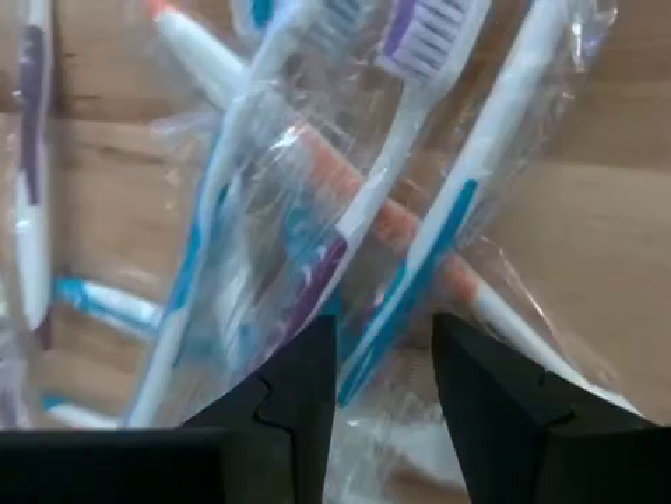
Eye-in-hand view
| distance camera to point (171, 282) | 15.4 centimetres. |
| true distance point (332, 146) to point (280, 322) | 4.7 centimetres. |
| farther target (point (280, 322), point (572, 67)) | Point (280, 322). |
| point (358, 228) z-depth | 10.6 centimetres. |
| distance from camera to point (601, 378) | 9.8 centimetres. |
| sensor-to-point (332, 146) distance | 10.9 centimetres. |
